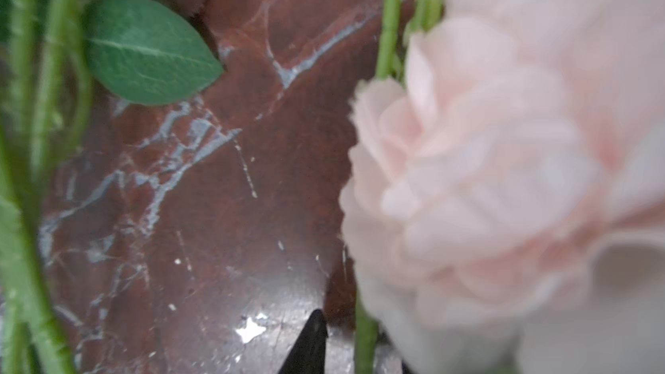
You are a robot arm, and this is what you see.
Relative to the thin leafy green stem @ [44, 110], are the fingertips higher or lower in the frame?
lower

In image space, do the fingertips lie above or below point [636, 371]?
above

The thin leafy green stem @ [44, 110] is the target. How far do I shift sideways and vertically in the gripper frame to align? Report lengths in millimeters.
104 mm left, 63 mm up

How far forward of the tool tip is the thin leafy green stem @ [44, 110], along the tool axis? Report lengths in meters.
0.028 m

